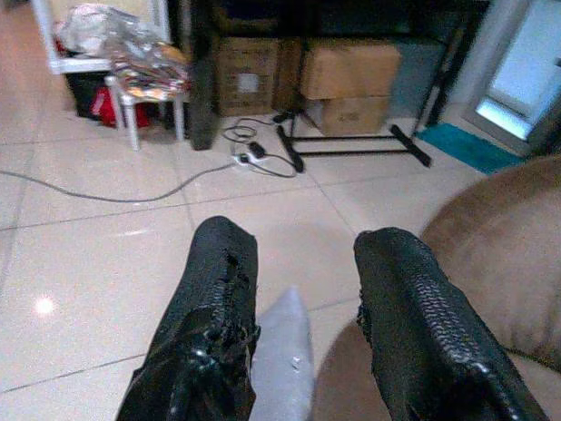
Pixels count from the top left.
Looking at this photo, is the spot at pixel x=21, y=261 or the spot at pixel x=146, y=36 farther from where the picture was taken? spot at pixel x=146, y=36
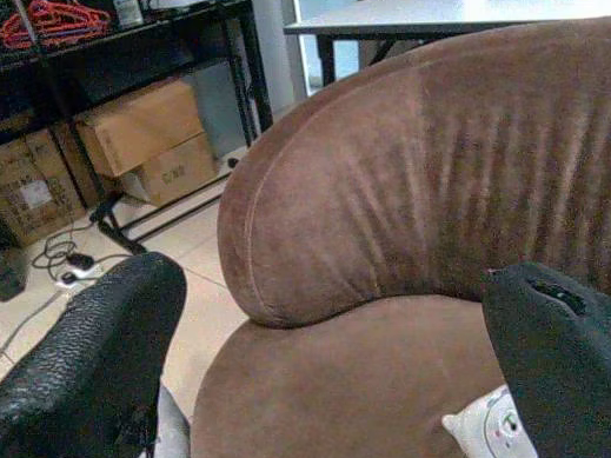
Looking at this photo, is the spot at pixel x=32, y=298 or the spot at pixel x=452, y=429 farther from where the picture was taken? spot at pixel x=32, y=298
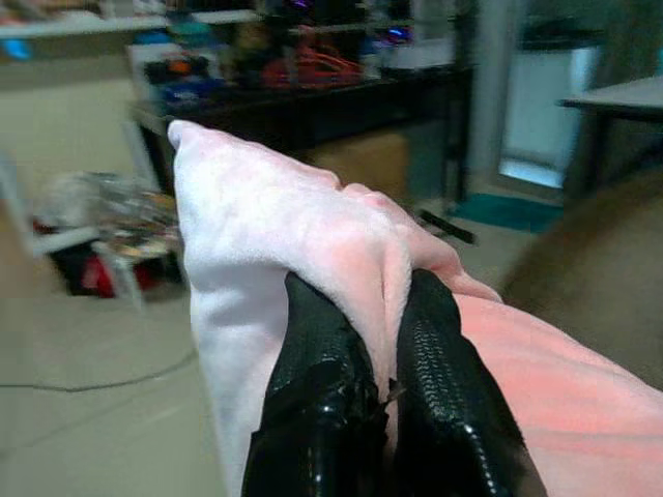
Looking at this photo, is the spot at pixel x=416, y=272 or the spot at pixel x=519, y=361 farther from where the picture was taken? spot at pixel x=519, y=361
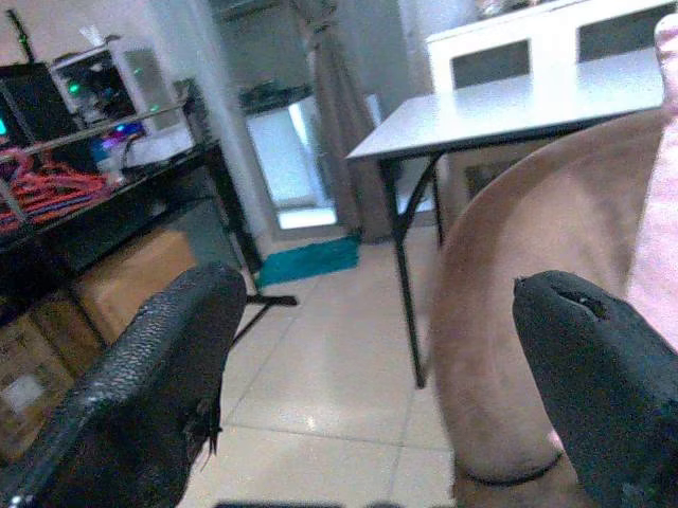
Looking at this photo, is the spot at pixel x=580, y=387 or the spot at pixel x=451, y=293 farther from where the picture was taken? spot at pixel x=451, y=293
